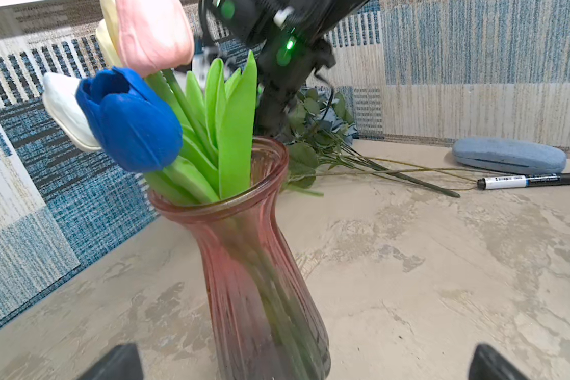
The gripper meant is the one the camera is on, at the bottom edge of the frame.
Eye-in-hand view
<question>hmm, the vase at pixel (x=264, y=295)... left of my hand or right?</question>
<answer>Pretty sure it's left.</answer>
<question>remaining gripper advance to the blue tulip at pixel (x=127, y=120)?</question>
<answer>Something like 6.8 cm.</answer>
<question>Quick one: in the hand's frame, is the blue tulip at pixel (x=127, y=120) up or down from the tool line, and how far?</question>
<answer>Go 4.2 cm up.</answer>
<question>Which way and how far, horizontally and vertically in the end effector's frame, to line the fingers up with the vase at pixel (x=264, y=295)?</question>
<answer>Move the gripper 2.5 cm left and 10.6 cm down.</answer>
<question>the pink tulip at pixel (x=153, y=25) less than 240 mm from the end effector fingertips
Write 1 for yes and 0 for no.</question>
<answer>1</answer>
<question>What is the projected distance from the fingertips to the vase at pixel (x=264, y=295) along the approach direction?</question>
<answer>It's 12.7 cm.</answer>
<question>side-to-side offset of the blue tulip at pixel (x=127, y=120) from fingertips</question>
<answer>About 6.7 cm left.</answer>
